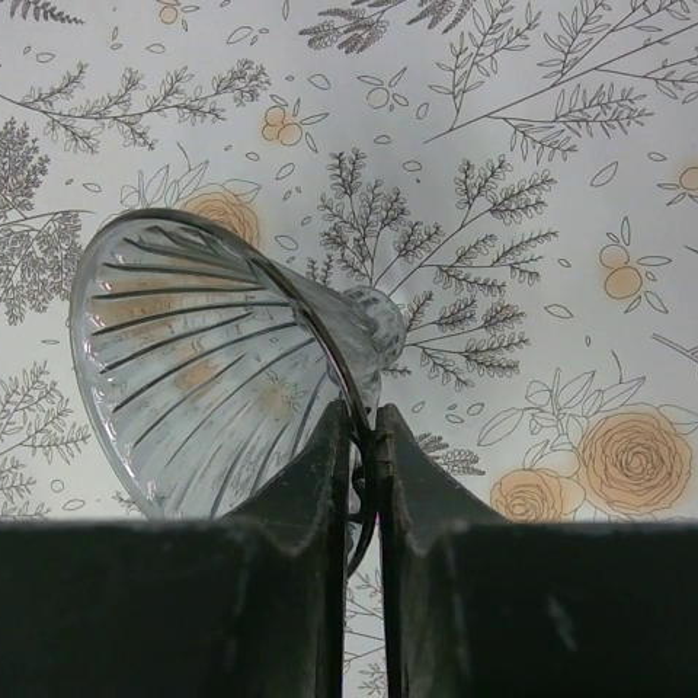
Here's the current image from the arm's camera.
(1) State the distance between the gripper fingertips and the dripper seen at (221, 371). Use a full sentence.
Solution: The distance from the fingertips to the dripper seen at (221, 371) is 81 mm.
